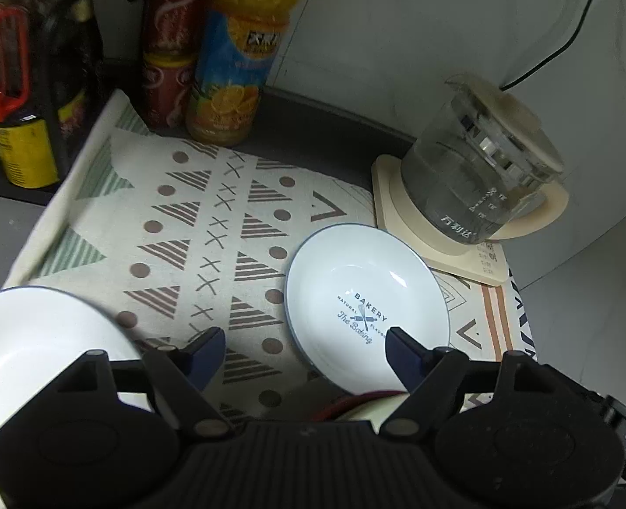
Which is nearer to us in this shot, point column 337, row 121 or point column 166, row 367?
That would be point column 166, row 367.
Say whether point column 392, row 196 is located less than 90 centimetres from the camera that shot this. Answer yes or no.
yes
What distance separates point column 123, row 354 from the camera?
Somewhere near 18.3 centimetres.
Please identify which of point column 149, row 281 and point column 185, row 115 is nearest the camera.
The closer one is point column 149, row 281.
